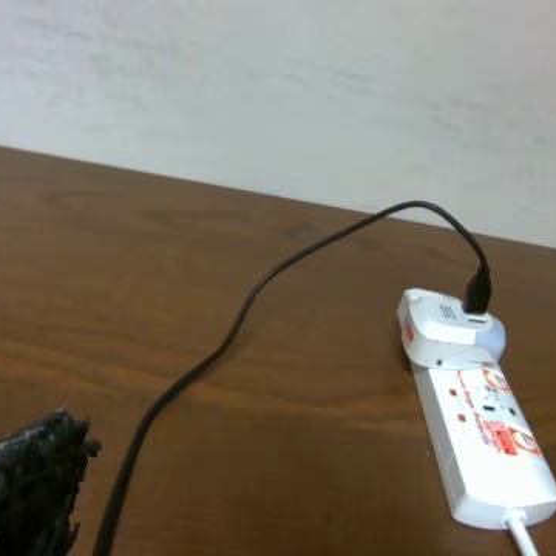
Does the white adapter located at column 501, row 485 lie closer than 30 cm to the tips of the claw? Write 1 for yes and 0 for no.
1
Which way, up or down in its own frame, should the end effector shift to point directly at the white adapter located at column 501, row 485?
down
